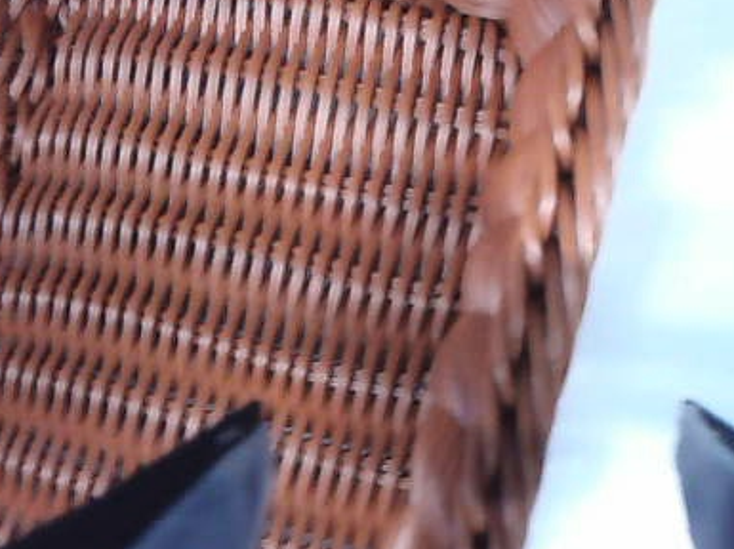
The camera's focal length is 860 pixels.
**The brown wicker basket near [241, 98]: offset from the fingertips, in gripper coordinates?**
left: 2.4 in / up: 1.2 in / forward: 4.7 in

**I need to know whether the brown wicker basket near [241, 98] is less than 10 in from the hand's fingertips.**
yes

